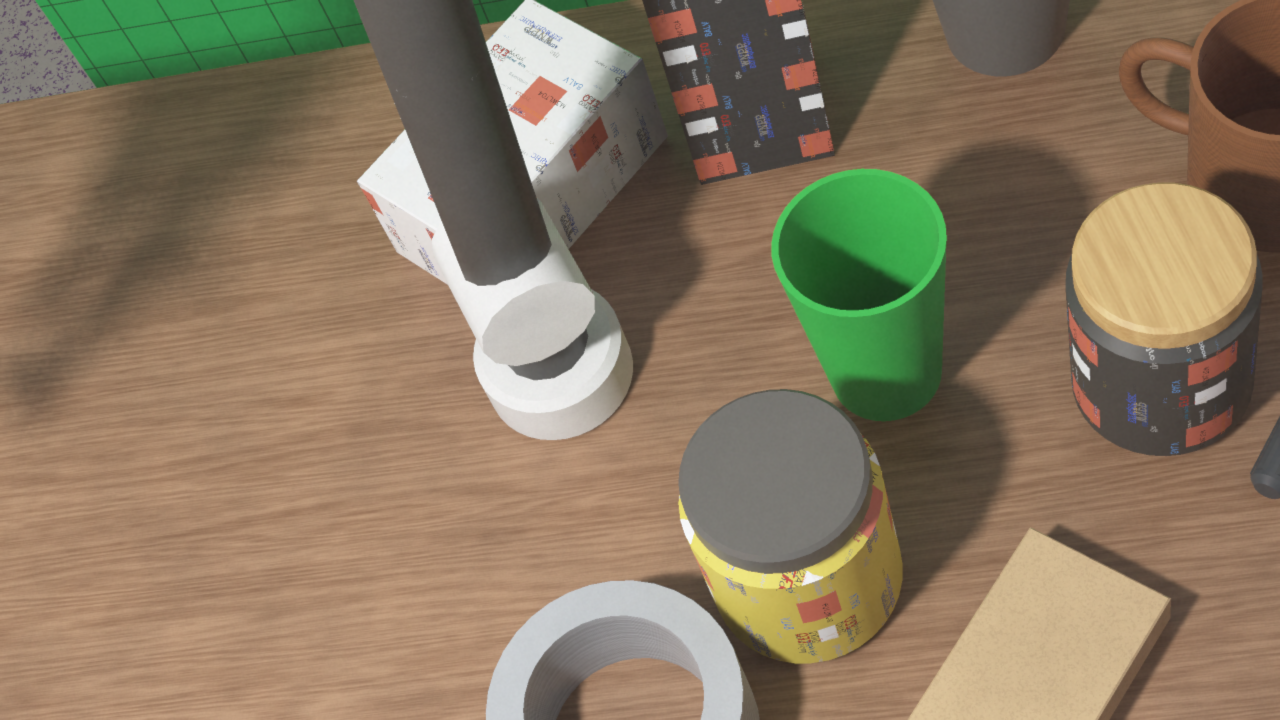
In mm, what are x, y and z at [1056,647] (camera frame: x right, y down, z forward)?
(171, 118, 866)

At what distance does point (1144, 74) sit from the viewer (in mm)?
1023

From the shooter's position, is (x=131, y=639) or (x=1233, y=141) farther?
(x=131, y=639)

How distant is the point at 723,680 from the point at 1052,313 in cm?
24.2

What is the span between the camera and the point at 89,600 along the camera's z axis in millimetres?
998

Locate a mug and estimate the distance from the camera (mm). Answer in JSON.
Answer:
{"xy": [1237, 91], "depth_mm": 978}

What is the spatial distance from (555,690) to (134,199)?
1.255ft

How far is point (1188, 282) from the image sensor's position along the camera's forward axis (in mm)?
840

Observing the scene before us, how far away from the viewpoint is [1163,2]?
3.417 feet

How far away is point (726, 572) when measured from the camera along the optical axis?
84.1 cm

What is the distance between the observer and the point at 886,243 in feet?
3.043

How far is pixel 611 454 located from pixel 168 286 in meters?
0.262

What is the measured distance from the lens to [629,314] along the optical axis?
101.5cm

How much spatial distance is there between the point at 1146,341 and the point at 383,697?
0.367m

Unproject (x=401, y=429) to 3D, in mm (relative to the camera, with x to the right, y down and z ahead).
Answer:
(-114, 33, 1010)

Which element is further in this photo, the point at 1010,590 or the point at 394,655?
the point at 394,655

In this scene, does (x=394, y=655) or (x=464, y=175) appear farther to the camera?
(x=394, y=655)

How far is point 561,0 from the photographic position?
1.599m
